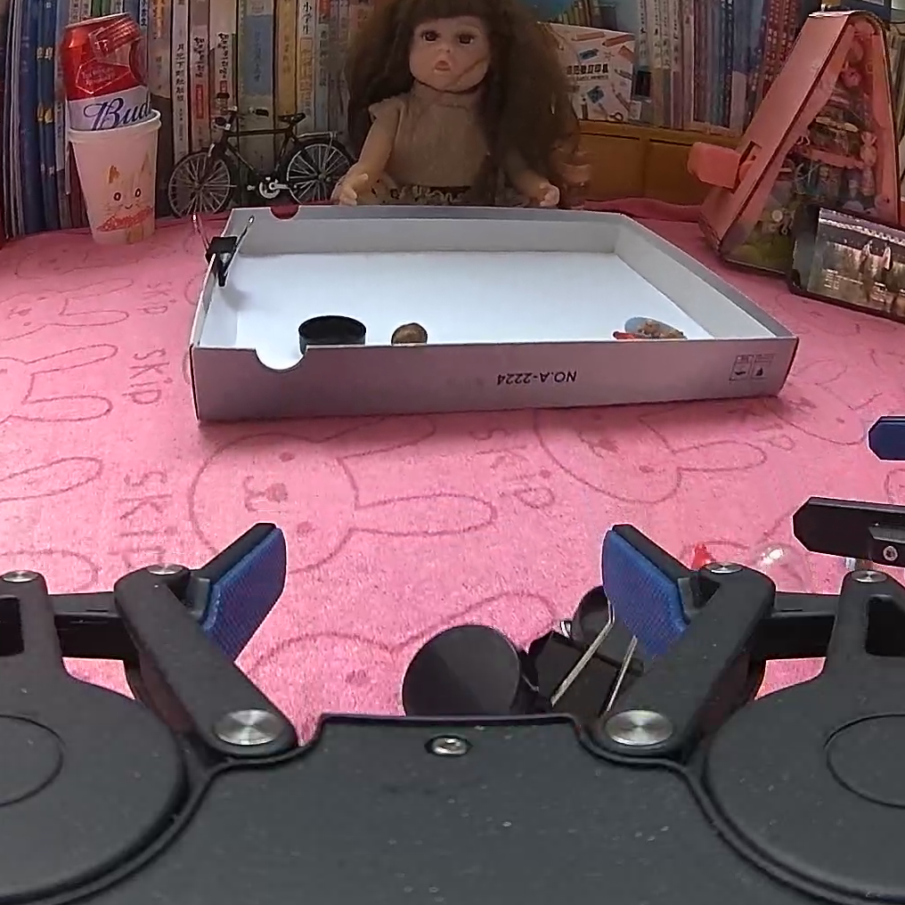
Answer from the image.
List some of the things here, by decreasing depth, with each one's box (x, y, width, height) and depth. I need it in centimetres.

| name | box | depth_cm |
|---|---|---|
| black toy bicycle | [167, 93, 187, 123] | 54.4 |
| white paper cup | [68, 114, 92, 130] | 44.6 |
| red beer can | [60, 14, 90, 117] | 40.2 |
| black binder clip | [194, 215, 59, 73] | 36.3 |
| black round cap | [298, 315, 69, 39] | 33.4 |
| black round cap | [402, 625, 133, 92] | 15.1 |

